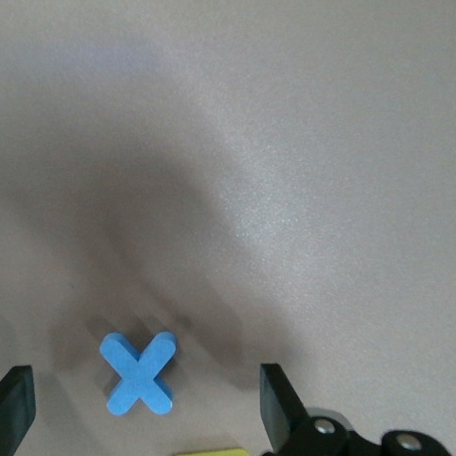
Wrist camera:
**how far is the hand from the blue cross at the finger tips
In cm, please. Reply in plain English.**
Something like 1.6 cm.

